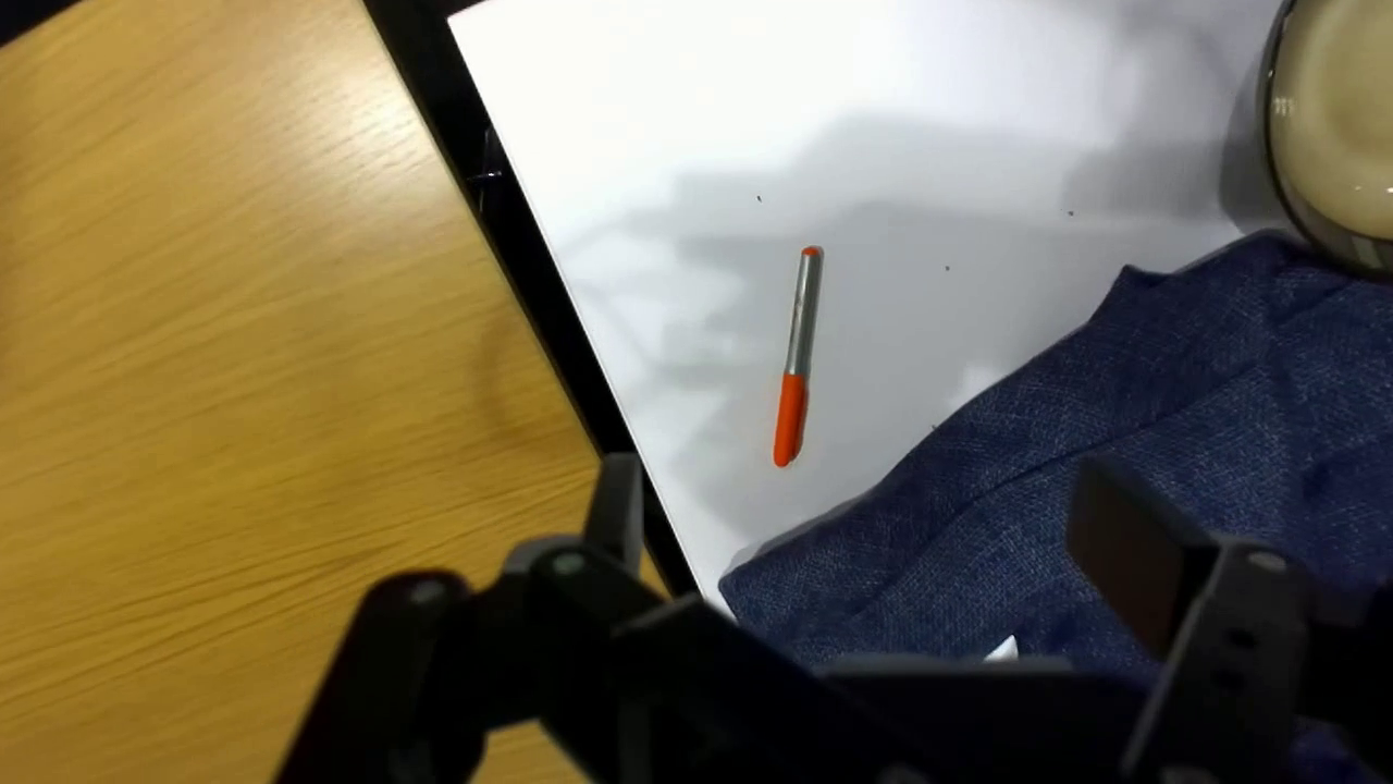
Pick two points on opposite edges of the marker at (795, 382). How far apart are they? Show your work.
Real size: about 14.0 cm
Opposite edges: (784, 466), (813, 247)
Size in the image = sqrt((813 - 784)^2 + (466 - 247)^2) = 221 px
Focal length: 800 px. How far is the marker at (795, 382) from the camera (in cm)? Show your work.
Distance from the camera = focal length * real size / size in the image = 800 * 14.0 / 221 = 50.7 cm
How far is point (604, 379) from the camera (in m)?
0.509
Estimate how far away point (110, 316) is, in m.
0.469
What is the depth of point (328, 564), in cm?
56.3
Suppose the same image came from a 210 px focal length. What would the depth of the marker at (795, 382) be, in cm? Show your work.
Distance from the camera = focal length * real size / size in the image = 210 * 14.0 / 221 = 13.3 cm
